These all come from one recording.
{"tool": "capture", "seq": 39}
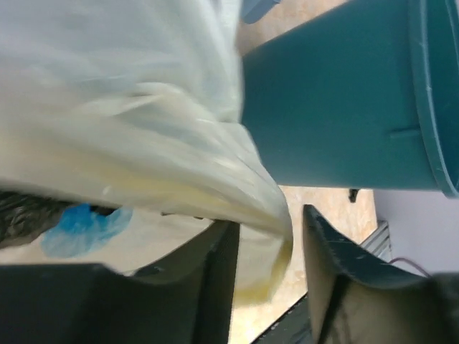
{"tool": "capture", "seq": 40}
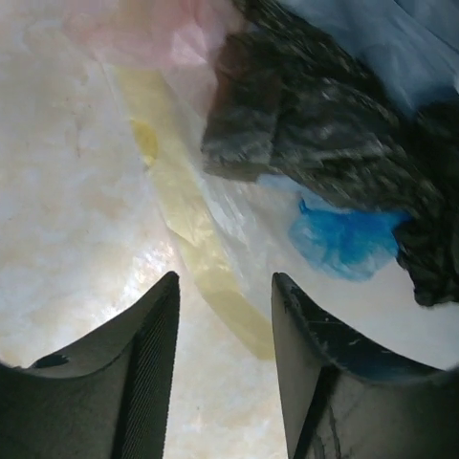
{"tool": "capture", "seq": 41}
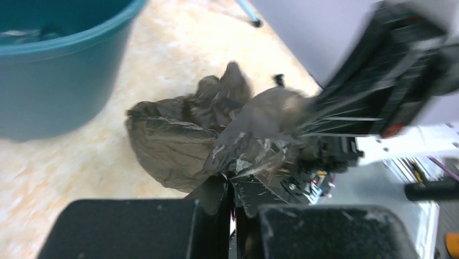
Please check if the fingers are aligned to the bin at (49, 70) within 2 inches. No
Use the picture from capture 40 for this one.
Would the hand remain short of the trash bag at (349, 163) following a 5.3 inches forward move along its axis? No
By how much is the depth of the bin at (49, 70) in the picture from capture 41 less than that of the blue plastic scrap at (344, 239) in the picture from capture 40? 5.0 inches
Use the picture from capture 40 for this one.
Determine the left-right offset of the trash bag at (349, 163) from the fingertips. Right by 2.4 inches
